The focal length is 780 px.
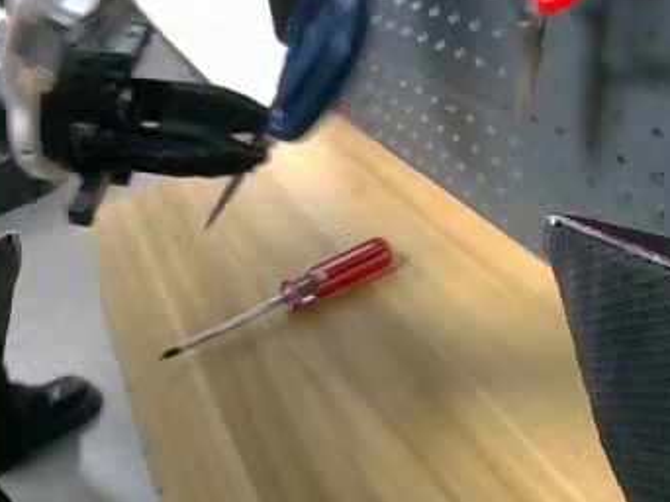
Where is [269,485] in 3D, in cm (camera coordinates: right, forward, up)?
(-3.6, 42.1, -12.4)

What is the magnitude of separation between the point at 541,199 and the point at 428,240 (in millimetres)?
95

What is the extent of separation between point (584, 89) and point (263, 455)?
0.847ft

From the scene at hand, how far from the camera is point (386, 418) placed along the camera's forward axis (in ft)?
1.461

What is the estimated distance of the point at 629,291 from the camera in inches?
3.55

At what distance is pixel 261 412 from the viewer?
1.529 ft

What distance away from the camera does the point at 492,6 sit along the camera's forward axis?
451 mm

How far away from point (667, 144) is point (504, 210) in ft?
0.589

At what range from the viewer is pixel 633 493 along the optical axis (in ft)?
0.305

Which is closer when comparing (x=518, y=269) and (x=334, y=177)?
(x=518, y=269)

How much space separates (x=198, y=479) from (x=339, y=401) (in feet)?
0.304

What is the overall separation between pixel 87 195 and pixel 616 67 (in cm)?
26.3

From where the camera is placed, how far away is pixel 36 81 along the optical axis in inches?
13.28

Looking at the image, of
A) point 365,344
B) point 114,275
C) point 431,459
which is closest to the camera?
point 431,459

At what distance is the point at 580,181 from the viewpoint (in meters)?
0.459

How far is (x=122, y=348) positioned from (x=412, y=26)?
0.310m

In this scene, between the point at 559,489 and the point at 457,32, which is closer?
the point at 559,489

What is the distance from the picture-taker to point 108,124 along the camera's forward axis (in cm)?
37.0

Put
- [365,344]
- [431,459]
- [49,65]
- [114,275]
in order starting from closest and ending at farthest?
[49,65] < [431,459] < [365,344] < [114,275]

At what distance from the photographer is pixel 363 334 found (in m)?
0.509

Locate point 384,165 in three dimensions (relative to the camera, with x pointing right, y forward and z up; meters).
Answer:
(0.041, 0.686, 0.075)

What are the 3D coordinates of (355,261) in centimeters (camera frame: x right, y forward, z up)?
(1.3, 55.9, -0.7)

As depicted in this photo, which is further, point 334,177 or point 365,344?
point 334,177
